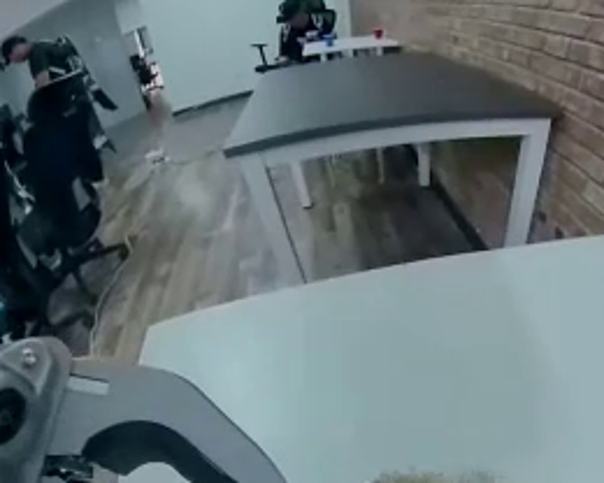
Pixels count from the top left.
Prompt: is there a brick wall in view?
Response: yes, on the right

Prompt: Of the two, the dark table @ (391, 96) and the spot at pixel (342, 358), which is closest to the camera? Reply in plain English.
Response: The spot at pixel (342, 358) is closer to the camera.

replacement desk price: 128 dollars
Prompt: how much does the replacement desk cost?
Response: the replacement desk costs 128 dollars.

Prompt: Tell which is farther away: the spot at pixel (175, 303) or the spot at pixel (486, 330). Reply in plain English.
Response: That would be the spot at pixel (175, 303).

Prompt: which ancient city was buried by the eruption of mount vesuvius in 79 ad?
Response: pompeii was buried by the eruption of vesuvius in 79 ad.

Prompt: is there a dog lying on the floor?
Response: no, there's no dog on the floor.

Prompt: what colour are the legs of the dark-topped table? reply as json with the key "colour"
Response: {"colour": "white"}

